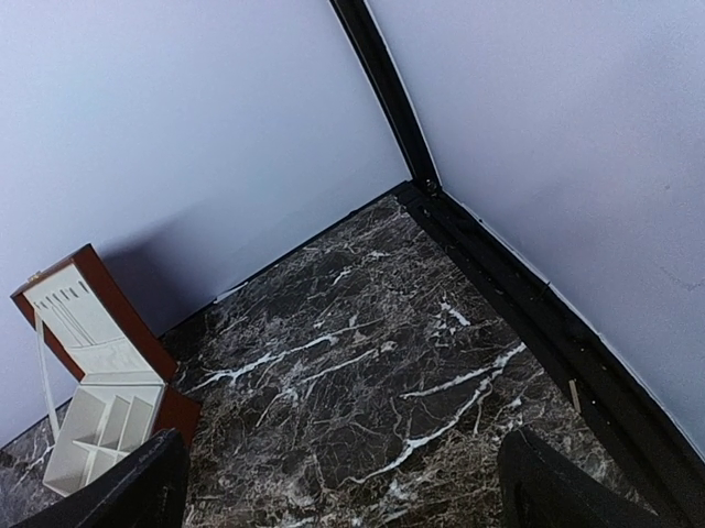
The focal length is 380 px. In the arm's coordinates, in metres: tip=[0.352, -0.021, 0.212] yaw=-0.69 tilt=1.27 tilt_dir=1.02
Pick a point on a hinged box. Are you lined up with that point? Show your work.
Hinged box: at (96, 334)
Going straight down, the gripper lands at: (461, 518)
Error right in the picture ≈ -0.375 m
Error up in the picture ≈ 0.190 m
Picture right, in the arm's axes = (cos(yaw), sin(yaw)) = (cos(-0.69), sin(-0.69)) = (0.771, -0.637)
Picture up, in the arm's axes = (-sin(yaw), cos(yaw)) = (0.637, 0.771)
Move = error right * picture right + error up * picture up = -0.375 * (0.771, -0.637) + 0.190 * (0.637, 0.771) = (-0.168, 0.385) m
Target = tip + move = (0.352, -0.021) + (-0.168, 0.385) = (0.184, 0.364) m
Distance to move = sqrt((-0.168)^2 + 0.385^2) = 0.420 m
Lined up (within 0.02 m)? 0.420 >= 0.02, so no
